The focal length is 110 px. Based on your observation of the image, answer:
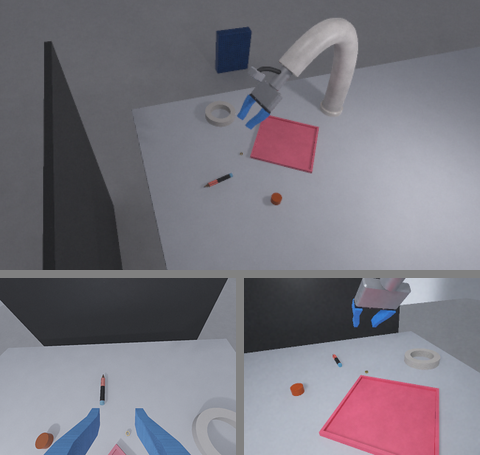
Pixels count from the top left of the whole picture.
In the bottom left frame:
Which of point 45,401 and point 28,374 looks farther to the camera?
point 28,374

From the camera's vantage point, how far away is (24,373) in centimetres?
45.6

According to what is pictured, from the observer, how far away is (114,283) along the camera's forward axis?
17.70 inches

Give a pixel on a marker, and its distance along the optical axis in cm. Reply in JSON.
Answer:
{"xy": [102, 391], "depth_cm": 32.6}

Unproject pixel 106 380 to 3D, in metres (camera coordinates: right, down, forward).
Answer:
(-0.038, 0.046, 0.363)

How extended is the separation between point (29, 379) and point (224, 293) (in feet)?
8.819

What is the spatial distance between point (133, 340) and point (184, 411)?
49.3cm

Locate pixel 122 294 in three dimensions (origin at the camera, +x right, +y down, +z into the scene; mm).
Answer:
(22, -318, 477)

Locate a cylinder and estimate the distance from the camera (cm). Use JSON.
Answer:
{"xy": [44, 441], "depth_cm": 26.5}

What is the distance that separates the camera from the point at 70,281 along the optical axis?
465 mm

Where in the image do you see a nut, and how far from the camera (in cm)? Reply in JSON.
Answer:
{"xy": [126, 432], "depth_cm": 25.9}

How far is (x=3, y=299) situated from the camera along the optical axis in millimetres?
570

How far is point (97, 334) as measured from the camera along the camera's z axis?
0.675 metres

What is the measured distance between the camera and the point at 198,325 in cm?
54.3

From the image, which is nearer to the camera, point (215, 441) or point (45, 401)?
point (215, 441)

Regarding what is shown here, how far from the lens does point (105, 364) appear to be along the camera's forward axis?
16.05 inches

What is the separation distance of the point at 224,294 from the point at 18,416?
8.992ft

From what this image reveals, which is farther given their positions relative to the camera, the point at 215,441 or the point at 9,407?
the point at 9,407

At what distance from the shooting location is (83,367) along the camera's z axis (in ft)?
1.362

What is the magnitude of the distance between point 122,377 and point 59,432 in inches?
9.16
